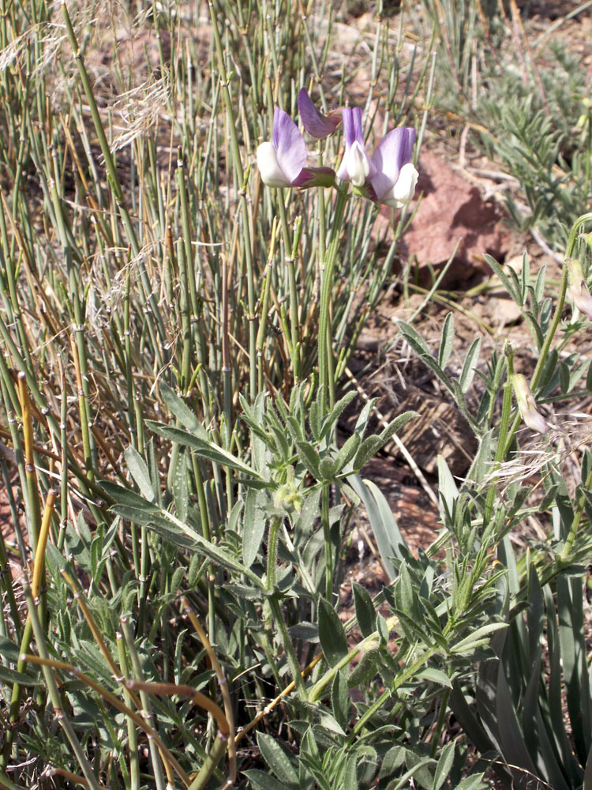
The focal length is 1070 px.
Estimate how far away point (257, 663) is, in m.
0.409
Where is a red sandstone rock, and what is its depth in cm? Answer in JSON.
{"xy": [451, 223], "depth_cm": 79.5}
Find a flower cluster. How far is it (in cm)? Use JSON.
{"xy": [355, 162], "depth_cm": 33.3}
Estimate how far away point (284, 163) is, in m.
0.344
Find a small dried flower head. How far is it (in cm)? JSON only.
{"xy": [527, 404], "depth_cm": 33.2}
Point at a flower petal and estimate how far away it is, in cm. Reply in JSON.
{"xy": [288, 145], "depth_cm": 34.3}
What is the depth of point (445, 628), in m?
0.347
